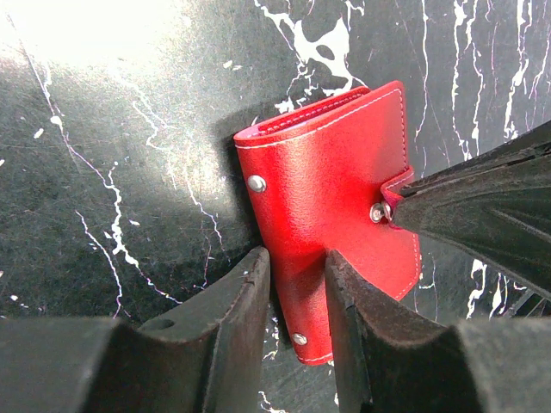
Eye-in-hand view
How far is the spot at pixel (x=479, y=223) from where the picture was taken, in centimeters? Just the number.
13.2
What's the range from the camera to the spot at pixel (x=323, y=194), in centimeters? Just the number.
13.8
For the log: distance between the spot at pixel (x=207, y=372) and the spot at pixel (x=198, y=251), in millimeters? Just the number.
82
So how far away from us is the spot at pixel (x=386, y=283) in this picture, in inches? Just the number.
7.0
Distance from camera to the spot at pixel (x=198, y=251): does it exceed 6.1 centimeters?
Yes
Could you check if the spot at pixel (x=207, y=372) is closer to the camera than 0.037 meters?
No
